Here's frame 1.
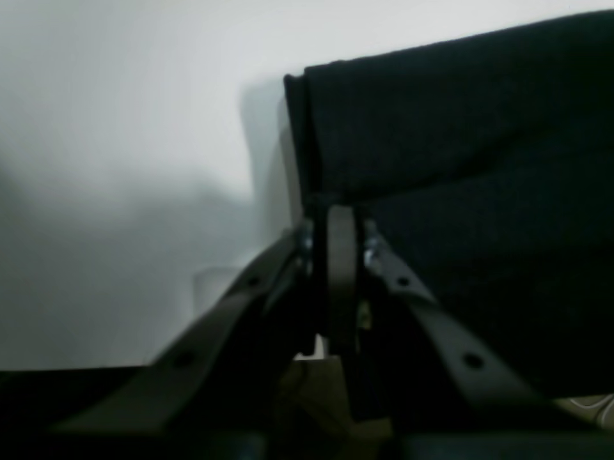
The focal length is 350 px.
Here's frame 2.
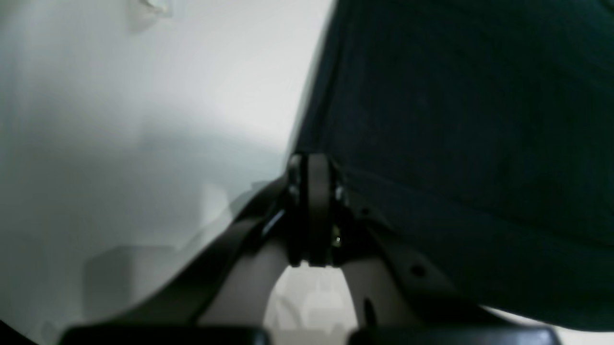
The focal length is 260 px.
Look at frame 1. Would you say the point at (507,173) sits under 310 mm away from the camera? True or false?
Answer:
true
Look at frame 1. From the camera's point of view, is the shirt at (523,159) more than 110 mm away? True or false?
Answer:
true
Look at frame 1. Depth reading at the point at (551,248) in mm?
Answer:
148 mm
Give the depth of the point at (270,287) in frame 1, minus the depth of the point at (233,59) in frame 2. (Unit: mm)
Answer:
-96 mm
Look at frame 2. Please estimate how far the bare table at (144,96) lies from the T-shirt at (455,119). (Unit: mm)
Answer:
218 mm
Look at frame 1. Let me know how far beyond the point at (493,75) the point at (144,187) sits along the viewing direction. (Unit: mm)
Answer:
44 mm
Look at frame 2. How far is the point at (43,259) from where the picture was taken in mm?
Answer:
157 mm
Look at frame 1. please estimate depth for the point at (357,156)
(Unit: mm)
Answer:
157 mm
